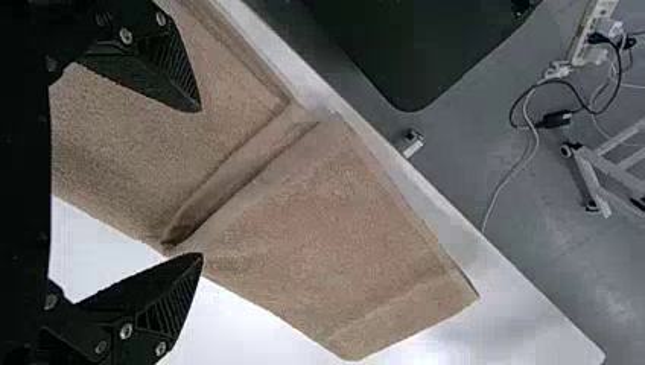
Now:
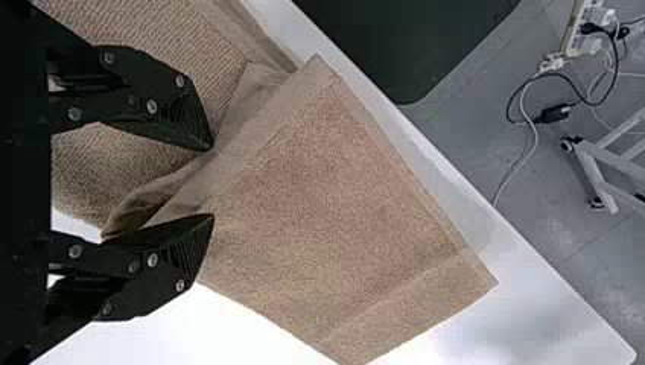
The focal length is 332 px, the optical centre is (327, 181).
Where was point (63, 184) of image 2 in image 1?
[132, 215]
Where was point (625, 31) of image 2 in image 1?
[632, 41]
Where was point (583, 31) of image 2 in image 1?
[590, 40]
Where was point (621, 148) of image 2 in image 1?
[618, 156]
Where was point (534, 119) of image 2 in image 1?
[536, 123]
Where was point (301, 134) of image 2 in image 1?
[324, 179]
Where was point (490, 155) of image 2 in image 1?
[491, 157]
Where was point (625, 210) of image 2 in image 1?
[617, 215]
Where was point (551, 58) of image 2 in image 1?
[557, 66]
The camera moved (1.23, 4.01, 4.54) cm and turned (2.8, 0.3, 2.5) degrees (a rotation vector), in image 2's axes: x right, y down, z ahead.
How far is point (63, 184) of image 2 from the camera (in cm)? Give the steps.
Same point in image 1: (132, 215)
Lens distortion: small
Without the rotation = (132, 215) rotated by (-2.8, -0.3, -2.5) degrees = (130, 240)
Shift in x = 130 - 63 = 67 px
Pixels from centre = 130 - 327 = -197 px
Depth = (focal length · move right - pixels from centre · move ahead) / shift = (332 · 1.23 - (-197) · 4.54) / 67 = (408.36 - (-894.38)) / 67 = 1302.74 / 67 = 19.4 cm
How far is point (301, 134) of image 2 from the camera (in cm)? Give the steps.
Same point in image 1: (324, 179)
Lens distortion: small
Without the rotation = (324, 179) rotated by (-2.8, -0.3, -2.5) degrees = (323, 195)
Shift in y = 195 - 134 = 61 px
Pixels from centre = 195 - 181 = 14 px
Depth = (focal length · move down - pixels from centre · move ahead) / shift = (332 · 4.01 - 14 · 4.54) / 61 = (1331.32 - 63.56) / 61 = 1267.76 / 61 = 20.8 cm
